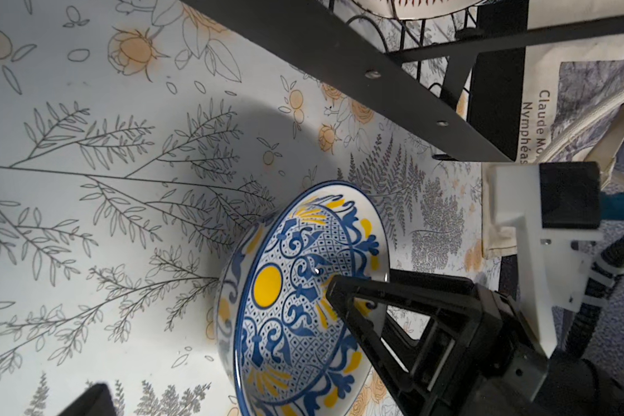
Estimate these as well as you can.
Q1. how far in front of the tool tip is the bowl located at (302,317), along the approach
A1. 10.7 centimetres or so.

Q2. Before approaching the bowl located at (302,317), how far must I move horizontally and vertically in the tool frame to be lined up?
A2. Shift 0.5 centimetres right and 8.2 centimetres down.

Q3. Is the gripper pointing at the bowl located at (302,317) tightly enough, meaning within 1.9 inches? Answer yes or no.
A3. no

